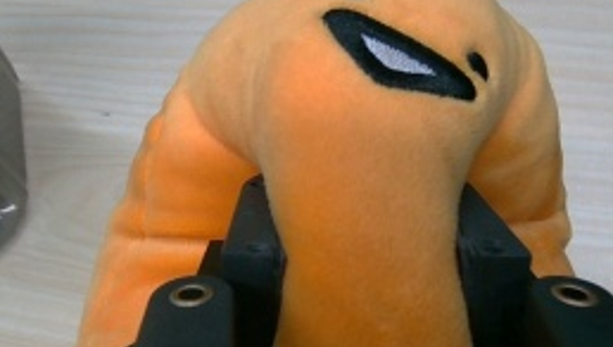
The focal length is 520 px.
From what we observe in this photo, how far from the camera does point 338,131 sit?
0.075m

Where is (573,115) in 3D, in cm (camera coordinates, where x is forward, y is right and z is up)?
(23.1, 12.0, 2.6)

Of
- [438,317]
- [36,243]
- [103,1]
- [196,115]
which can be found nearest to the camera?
[438,317]

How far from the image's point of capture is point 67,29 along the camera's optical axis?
299 mm

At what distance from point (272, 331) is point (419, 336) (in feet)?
0.071

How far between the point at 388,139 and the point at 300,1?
0.029 metres

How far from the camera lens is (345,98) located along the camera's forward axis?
0.075m

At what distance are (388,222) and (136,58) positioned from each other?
0.791ft

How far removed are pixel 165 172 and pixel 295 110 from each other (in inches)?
1.50

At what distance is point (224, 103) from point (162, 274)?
3.8 centimetres

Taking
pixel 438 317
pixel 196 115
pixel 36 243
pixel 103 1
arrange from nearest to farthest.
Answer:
pixel 438 317, pixel 196 115, pixel 36 243, pixel 103 1

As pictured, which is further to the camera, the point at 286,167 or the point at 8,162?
the point at 8,162

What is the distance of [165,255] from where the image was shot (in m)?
0.106

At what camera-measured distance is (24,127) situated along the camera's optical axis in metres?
0.262

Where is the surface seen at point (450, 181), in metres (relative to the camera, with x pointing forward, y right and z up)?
(0.078, 0.022, -0.001)

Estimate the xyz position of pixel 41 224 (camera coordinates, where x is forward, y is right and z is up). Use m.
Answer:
(0.230, -0.118, -0.023)

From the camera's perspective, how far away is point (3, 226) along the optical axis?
0.757ft

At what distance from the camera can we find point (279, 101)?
0.078 meters

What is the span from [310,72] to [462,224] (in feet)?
0.111

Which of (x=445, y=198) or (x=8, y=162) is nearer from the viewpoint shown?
(x=445, y=198)

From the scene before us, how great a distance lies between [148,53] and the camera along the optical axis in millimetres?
281

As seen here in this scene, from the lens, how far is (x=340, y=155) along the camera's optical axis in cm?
7.4
